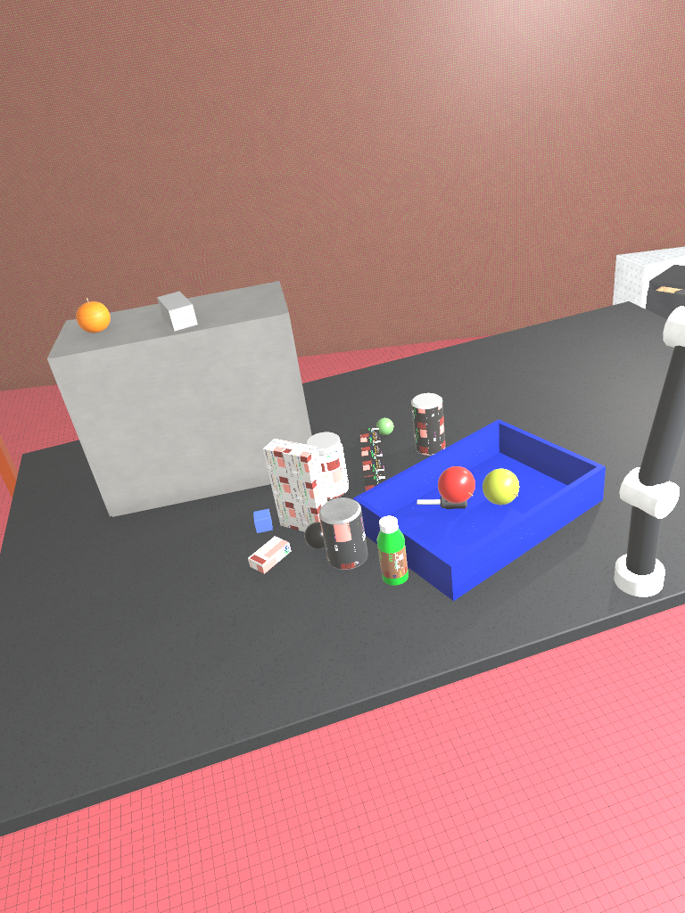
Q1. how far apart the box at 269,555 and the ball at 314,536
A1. approximately 0.09 m

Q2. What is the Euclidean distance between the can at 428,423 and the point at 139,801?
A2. approximately 1.26 m

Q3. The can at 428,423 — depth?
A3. approximately 1.45 m

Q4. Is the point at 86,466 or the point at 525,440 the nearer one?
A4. the point at 525,440

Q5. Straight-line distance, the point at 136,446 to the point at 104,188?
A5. approximately 2.74 m

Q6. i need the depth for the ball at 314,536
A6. approximately 1.25 m

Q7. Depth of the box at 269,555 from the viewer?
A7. approximately 1.25 m

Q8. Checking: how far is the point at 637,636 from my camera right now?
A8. approximately 2.04 m

